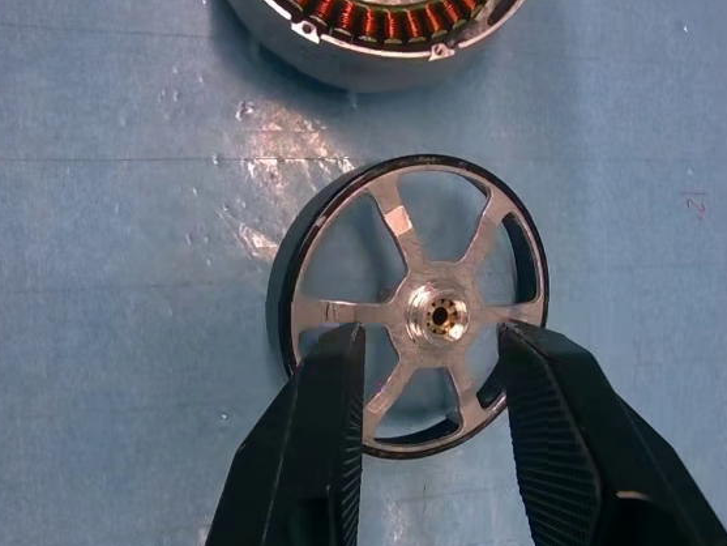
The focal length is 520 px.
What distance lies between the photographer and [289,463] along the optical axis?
0.064m

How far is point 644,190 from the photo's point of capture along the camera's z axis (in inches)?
7.41

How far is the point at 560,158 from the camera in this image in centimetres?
18.0

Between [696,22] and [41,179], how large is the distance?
0.757 feet

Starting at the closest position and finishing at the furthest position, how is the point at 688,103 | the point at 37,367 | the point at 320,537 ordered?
the point at 320,537 < the point at 37,367 < the point at 688,103

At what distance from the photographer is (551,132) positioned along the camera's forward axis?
0.177m

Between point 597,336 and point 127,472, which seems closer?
point 127,472

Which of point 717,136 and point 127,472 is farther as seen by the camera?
point 717,136

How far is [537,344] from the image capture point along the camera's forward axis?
83mm

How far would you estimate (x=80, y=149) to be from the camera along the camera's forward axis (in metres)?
0.144

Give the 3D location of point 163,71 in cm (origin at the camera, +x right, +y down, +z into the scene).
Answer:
(-5.7, -5.8, 14.9)

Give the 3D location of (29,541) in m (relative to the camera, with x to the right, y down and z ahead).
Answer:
(-0.089, 0.071, 0.137)

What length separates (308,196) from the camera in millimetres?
155

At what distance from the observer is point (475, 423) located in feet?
0.471

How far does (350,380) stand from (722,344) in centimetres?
19.5

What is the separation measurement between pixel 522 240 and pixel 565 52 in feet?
0.237

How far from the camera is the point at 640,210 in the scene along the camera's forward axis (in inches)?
7.44

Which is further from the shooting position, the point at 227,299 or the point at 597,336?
the point at 597,336

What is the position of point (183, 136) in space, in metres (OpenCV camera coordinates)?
(-0.052, -0.039, 0.151)

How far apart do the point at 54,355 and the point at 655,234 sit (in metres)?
0.204

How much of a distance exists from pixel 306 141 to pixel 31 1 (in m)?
0.080

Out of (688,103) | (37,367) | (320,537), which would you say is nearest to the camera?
(320,537)

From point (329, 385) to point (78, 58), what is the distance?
0.411 feet
